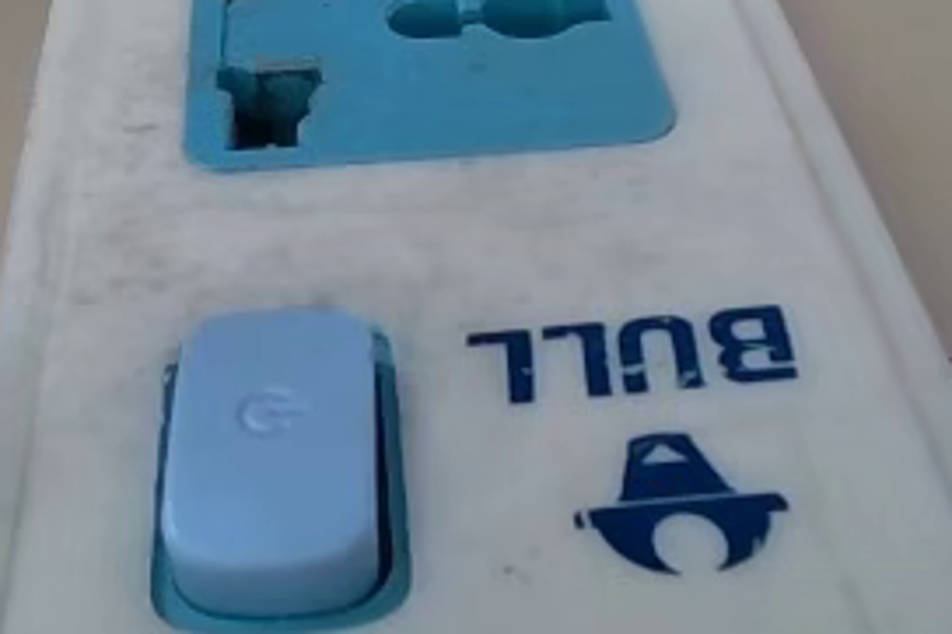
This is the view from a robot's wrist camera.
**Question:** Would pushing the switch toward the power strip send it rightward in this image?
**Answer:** yes

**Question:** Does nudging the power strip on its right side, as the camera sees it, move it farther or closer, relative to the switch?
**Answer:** closer

